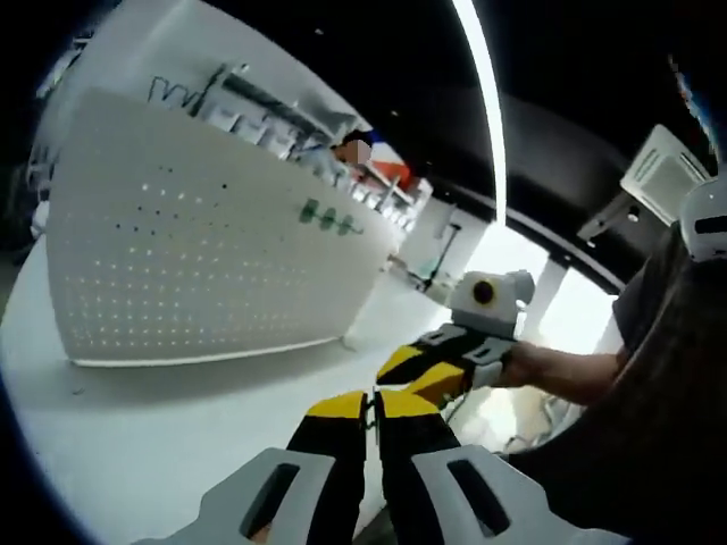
Q1. Is the spot at pixel (385, 157) more distant from the camera than 180 cm? (Y/N)
A1. Y

Q2. Need depth of the spot at pixel (410, 277) from the camera.
A2. The range from the camera to the spot at pixel (410, 277) is 238.6 cm.

Q3. Find the distance between the spot at pixel (165, 267) and the camera.
A3. The spot at pixel (165, 267) appears at a camera distance of 23.4 cm.

Q4. the depth at the spot at pixel (529, 325)?
A4. The z-distance from the camera to the spot at pixel (529, 325) is 435.3 cm.

Q5. How far from the camera would you say the spot at pixel (337, 344) is?
A5. From the viewpoint of this photo, the spot at pixel (337, 344) is 66.7 cm away.

Q6. Depth-wise, the spot at pixel (219, 396) or the spot at pixel (163, 334): which comes first?
A6. Looking at the spot at pixel (219, 396) and the spot at pixel (163, 334), what sits nearer the lens is the spot at pixel (163, 334).

